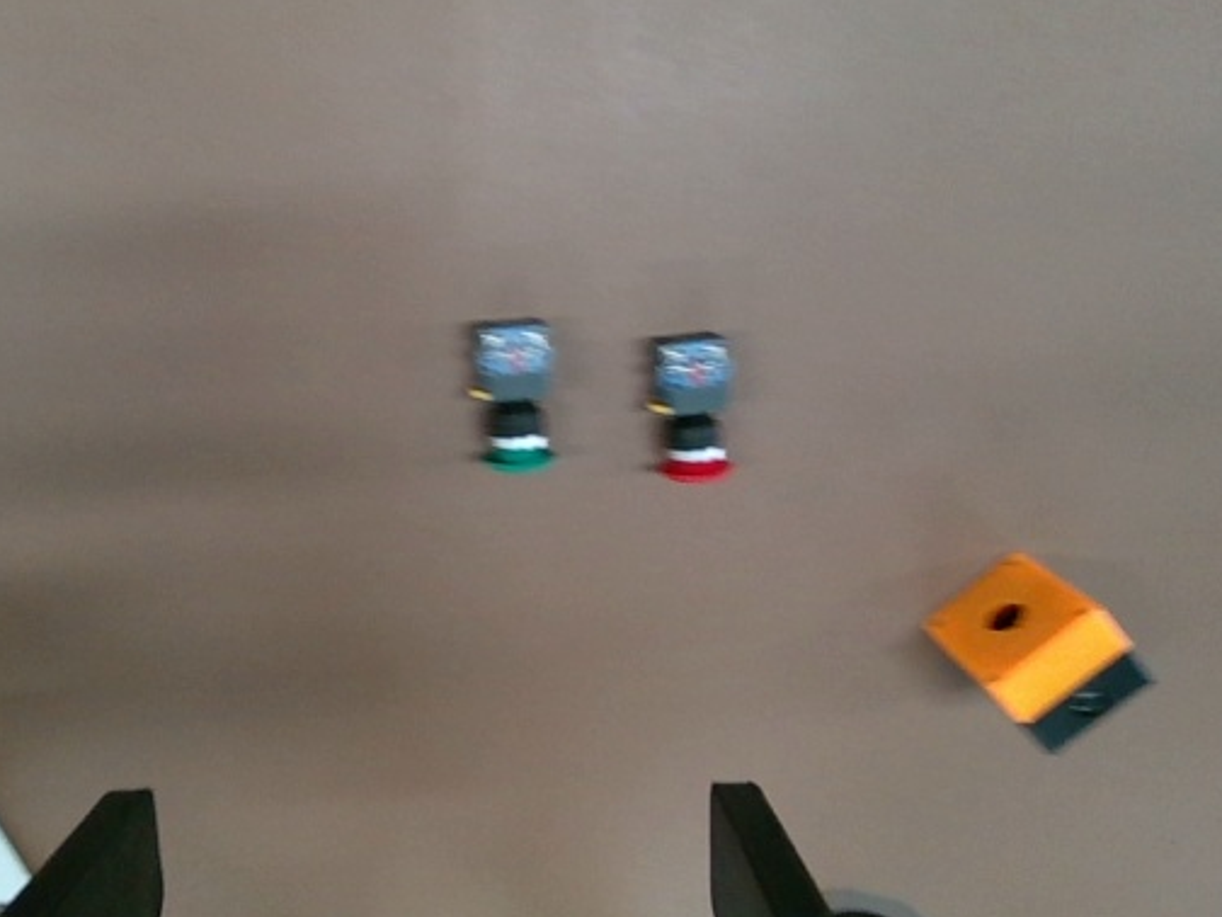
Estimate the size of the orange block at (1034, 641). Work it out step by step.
Real size: about 7.9 cm
Endpoints: (976, 583), (1079, 686)
Apparent size = sqrt((1079 - 976)^2 + (686 - 583)^2) = 146 px
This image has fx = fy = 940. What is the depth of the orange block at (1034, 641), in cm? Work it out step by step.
Distance from the camera = focal length * real size / apparent size = 940 * 7.9 / 146 = 50.9 cm
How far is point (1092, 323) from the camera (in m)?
0.526
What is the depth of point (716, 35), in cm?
46.2
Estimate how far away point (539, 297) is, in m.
0.498
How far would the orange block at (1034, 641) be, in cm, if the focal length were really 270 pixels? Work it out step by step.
Distance from the camera = focal length * real size / apparent size = 270 * 7.9 / 146 = 14.6 cm
